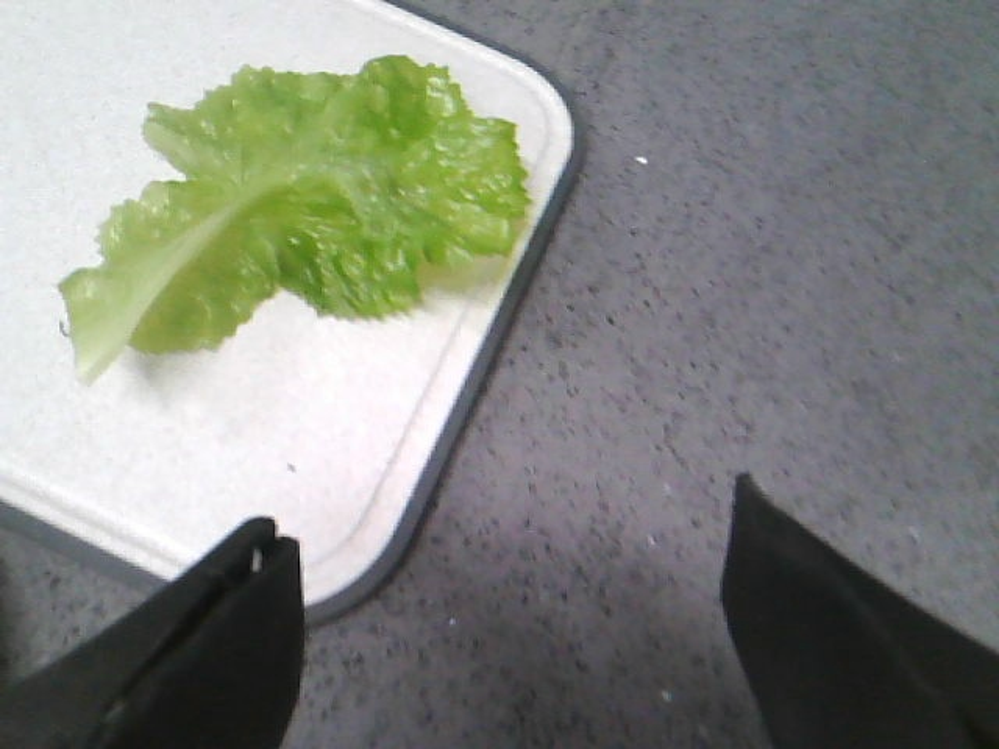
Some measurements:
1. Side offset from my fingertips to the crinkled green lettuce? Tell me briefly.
Estimate: 5.8 cm to the left.
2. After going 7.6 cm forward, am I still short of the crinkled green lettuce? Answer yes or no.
Yes.
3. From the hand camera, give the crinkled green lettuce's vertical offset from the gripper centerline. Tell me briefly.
3.5 cm up.
